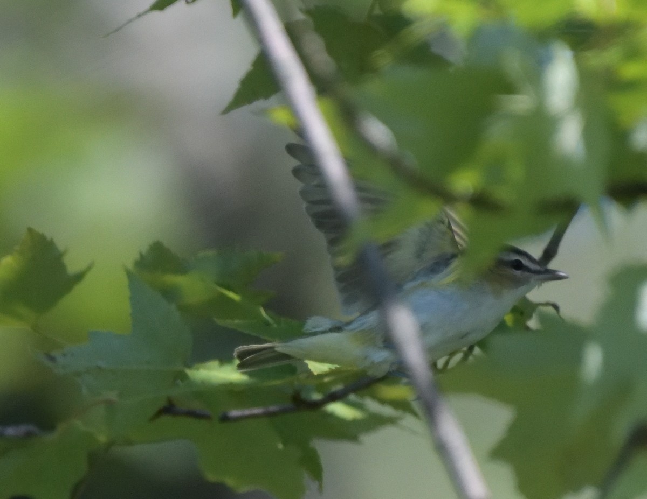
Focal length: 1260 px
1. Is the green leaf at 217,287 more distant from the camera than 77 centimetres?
no
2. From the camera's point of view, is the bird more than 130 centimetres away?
no
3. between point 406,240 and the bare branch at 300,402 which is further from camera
point 406,240
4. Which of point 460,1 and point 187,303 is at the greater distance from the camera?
point 187,303
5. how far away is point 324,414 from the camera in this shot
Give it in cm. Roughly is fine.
44 centimetres
